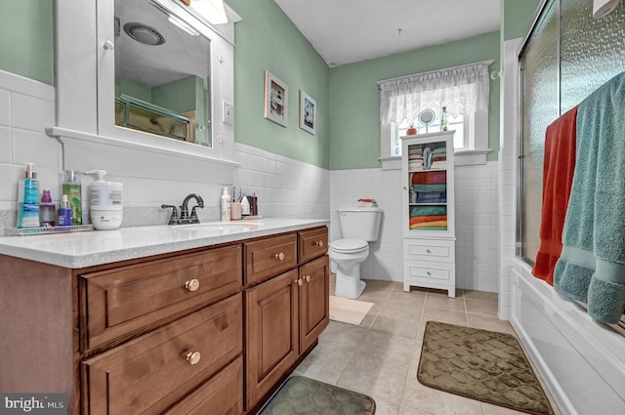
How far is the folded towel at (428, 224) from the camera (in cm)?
273.0
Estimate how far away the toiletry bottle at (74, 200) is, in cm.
101.9
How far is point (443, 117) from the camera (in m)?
2.889
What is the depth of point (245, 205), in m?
1.841
